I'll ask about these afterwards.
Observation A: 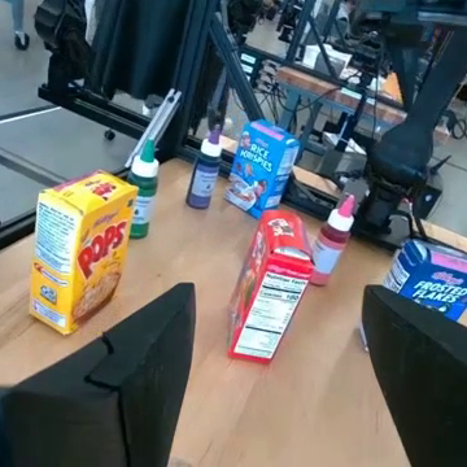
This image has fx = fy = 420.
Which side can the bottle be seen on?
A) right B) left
B)
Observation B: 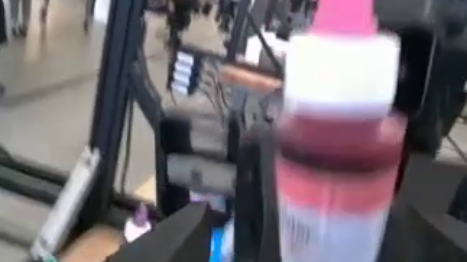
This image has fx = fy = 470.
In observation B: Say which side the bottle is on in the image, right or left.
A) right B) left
A)
